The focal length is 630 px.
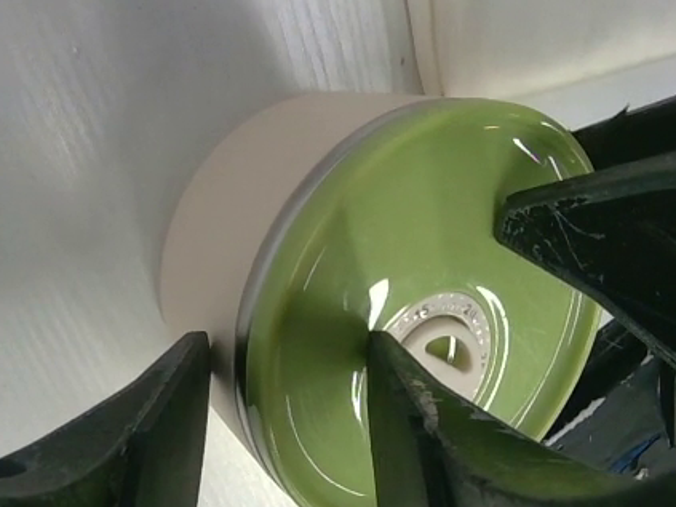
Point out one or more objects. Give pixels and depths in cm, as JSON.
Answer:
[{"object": "small bowl", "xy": [213, 202], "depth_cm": 16.0}]

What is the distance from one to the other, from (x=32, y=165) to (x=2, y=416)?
0.234ft

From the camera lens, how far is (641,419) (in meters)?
0.382

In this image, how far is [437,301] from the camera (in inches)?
6.07

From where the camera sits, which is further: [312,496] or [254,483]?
[254,483]

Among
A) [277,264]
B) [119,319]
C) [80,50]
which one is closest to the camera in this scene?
[277,264]

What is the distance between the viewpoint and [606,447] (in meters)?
0.367

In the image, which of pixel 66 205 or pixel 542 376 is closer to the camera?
pixel 66 205

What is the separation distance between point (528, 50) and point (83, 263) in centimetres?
16.6

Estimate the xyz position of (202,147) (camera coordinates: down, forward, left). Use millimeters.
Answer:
(-31, 182, 40)

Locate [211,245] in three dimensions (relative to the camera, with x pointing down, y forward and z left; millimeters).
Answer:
(-2, 151, 31)

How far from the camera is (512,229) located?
0.154 metres

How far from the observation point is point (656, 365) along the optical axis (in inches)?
14.85

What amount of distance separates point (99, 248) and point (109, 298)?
1.5cm

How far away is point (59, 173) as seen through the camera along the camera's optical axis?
16.0cm

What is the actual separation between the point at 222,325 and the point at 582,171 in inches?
3.98

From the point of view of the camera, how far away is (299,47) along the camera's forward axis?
7.50 inches

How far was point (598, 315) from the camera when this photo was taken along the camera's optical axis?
0.191 metres
